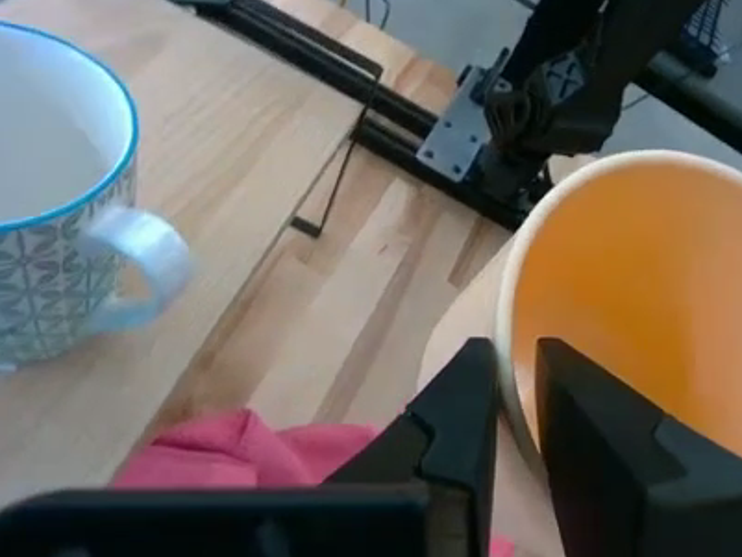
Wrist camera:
Question: Where should a text box go to avoid covering the orange mug, right or left?
Answer: Left

Question: Suppose the image is cut down the middle and the two halves trade places. Would the orange mug then sit in the right-hand half?
Answer: No

